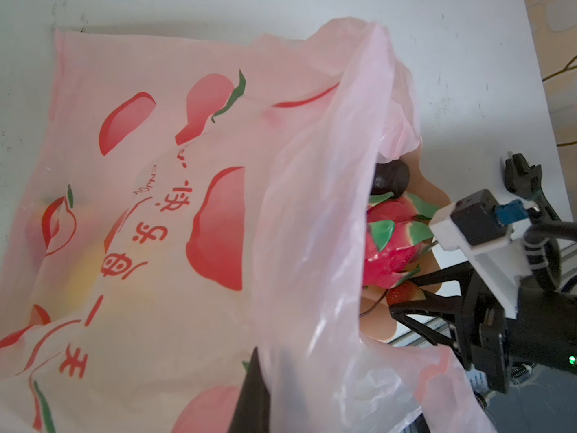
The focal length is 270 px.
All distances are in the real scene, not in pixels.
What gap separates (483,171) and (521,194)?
0.09m

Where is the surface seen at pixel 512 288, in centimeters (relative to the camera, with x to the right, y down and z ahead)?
(18.3, 5.5, 24.2)

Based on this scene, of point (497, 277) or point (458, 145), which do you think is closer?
point (497, 277)

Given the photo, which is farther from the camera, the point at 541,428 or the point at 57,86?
the point at 541,428

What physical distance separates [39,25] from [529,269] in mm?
502

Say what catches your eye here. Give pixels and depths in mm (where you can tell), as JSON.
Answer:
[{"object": "yellow lemon", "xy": [95, 270]}, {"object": "dark plum", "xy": [390, 177]}, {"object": "dragon fruit", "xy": [390, 240], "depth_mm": 300}, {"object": "peach plate", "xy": [378, 325], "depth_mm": 334}]

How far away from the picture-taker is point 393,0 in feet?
1.51

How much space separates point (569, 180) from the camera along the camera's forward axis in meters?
0.64

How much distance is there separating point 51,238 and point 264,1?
36.8 cm

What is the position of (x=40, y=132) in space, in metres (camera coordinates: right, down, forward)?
(-0.247, -0.079, 0.251)

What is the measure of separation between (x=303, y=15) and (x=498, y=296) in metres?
0.39

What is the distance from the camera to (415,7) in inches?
18.98

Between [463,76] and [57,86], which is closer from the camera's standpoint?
[57,86]

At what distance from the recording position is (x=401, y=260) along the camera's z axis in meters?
0.31

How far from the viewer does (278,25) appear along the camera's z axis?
0.37 metres

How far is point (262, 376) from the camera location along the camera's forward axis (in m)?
0.07

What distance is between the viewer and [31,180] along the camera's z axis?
0.24 metres

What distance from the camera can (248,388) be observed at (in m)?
0.07
